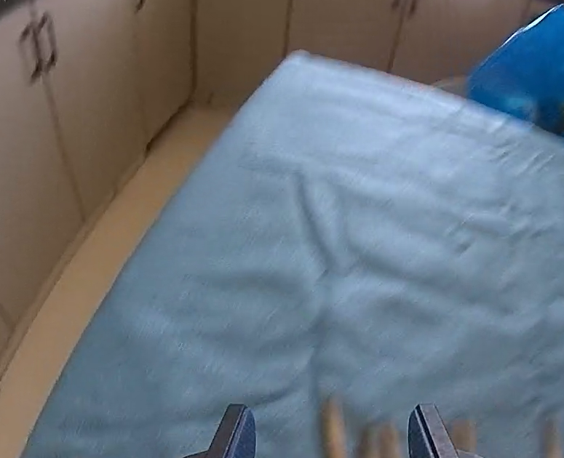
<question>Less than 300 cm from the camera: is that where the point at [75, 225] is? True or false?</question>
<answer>true</answer>
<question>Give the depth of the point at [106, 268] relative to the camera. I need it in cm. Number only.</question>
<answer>121.3</answer>
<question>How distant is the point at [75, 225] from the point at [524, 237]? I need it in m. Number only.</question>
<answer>1.176</answer>
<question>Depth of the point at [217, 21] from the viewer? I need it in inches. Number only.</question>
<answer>59.1</answer>
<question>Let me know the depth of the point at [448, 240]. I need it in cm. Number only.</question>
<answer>35.5</answer>
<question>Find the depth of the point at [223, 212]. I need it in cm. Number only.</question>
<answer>35.5</answer>
